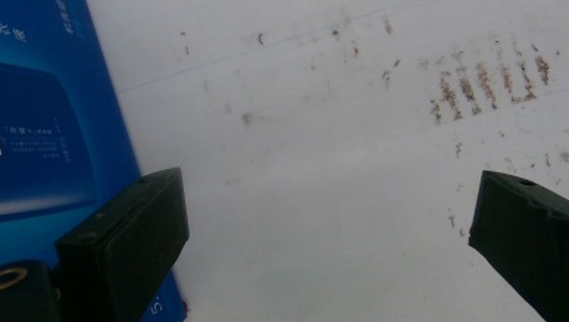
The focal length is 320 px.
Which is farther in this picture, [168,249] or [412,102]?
[412,102]

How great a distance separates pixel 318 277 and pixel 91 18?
225 millimetres

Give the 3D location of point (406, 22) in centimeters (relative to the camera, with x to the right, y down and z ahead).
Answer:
(7.4, -8.4, 19.1)

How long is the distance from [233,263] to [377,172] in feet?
0.37

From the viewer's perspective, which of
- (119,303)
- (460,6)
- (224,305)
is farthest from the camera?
(224,305)

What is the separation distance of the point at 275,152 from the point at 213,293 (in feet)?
0.34

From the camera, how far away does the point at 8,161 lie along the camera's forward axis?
0.421ft

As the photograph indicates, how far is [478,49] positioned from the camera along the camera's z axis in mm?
187

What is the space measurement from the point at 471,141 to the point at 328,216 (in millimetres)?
100

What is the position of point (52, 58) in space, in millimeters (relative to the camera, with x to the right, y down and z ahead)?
(-119, -53, 166)

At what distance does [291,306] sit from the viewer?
21.1 cm

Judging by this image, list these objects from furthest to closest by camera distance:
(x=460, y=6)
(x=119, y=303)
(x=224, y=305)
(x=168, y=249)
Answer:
1. (x=224, y=305)
2. (x=460, y=6)
3. (x=168, y=249)
4. (x=119, y=303)

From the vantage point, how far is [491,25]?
0.608 ft

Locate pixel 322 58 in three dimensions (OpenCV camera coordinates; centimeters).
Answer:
(2.4, -6.4, 19.8)

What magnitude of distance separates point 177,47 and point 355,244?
0.561 feet

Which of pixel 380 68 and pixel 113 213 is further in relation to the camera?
pixel 380 68

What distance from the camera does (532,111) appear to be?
18.6cm

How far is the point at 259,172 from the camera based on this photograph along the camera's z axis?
20.7 cm

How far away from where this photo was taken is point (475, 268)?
19.6 centimetres

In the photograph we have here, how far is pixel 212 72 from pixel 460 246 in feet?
0.63

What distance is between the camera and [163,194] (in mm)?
84

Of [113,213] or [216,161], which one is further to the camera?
[216,161]

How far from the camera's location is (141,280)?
0.239ft
